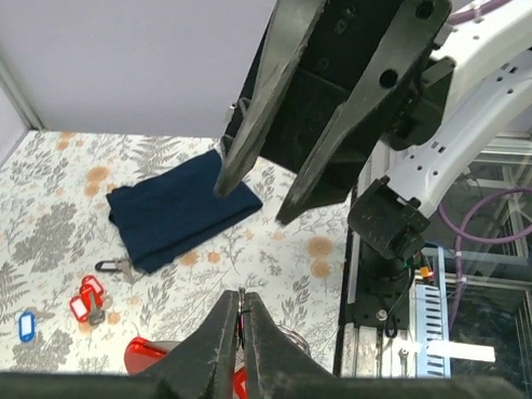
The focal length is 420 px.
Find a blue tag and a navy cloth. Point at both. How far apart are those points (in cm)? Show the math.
Blue tag: at (28, 320), depth ~ 62.6 cm
Navy cloth: at (164, 215), depth ~ 68.9 cm
Difference across the image ~ 25.2 cm
Depth difference = 68.9 - 62.6 = 6.3 cm
Distance = sqrt(difference across the image**2 + depth difference**2) = sqrt(25.2**2 + 6.3**2) = 26.0 cm
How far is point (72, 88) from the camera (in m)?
0.863
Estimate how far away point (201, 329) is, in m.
0.106
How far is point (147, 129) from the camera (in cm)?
90.5
